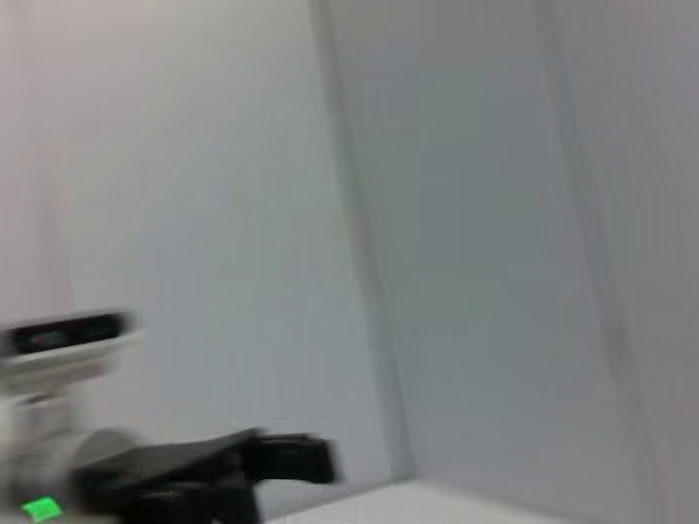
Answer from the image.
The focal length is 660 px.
The spot at pixel <388, 481> is how far from the camera, in cm? Digits only.
=> 94.3
The spot at pixel <299, 94> is how far from the camera, in cm? Digits only.
=> 94.5
The spot at pixel <310, 121> is how far from the camera, in cm? Digits only.
=> 94.9
